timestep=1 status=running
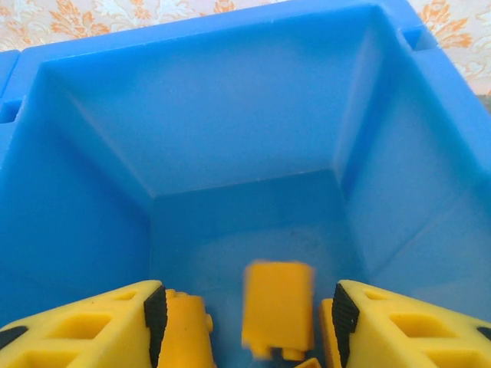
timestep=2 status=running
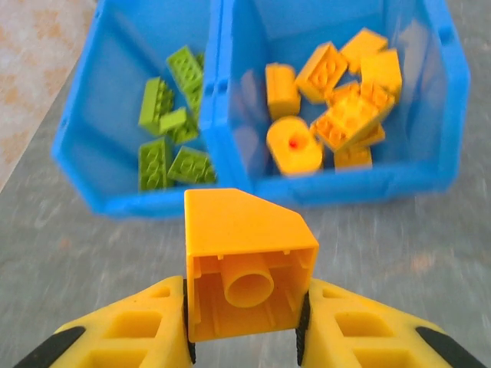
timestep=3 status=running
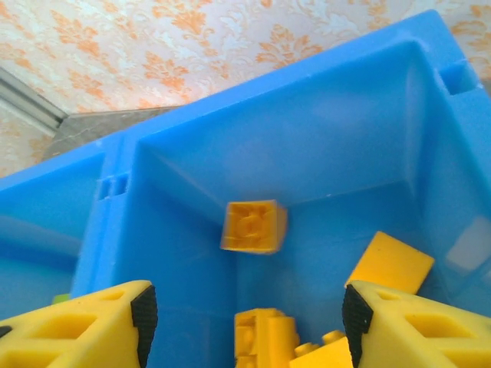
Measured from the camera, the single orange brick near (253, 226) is 8.1in away.
